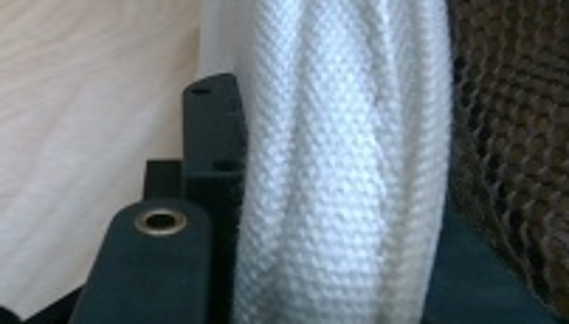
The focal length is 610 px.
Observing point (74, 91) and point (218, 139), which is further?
point (74, 91)

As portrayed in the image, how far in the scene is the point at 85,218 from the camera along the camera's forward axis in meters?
0.185

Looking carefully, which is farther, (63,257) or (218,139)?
(63,257)

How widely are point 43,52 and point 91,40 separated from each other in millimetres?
19

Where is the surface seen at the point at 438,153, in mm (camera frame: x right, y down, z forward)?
(18, -1, 77)

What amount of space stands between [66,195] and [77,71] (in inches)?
2.05

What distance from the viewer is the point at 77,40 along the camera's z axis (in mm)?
223

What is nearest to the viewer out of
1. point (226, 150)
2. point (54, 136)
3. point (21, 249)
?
point (226, 150)

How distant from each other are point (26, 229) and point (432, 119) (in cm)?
14.0

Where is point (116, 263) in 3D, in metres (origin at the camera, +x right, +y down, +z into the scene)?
(-0.019, 0.012, 0.069)

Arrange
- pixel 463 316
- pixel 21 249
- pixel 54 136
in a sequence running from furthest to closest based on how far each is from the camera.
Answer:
pixel 54 136 → pixel 21 249 → pixel 463 316

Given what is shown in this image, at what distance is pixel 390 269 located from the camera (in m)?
0.073

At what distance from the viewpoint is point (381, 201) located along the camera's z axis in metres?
0.076

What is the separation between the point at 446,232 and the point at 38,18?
0.192m

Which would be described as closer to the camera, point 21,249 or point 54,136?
point 21,249

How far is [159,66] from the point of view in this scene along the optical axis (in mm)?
230

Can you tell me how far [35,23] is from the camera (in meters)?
0.220

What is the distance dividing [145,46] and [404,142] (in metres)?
0.176

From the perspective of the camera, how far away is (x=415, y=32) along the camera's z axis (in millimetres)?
81

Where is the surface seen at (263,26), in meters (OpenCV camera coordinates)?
(-0.003, -0.019, 0.086)

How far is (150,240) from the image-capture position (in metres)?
0.074

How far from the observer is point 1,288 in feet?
0.541

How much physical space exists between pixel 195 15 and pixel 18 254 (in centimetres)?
12.7
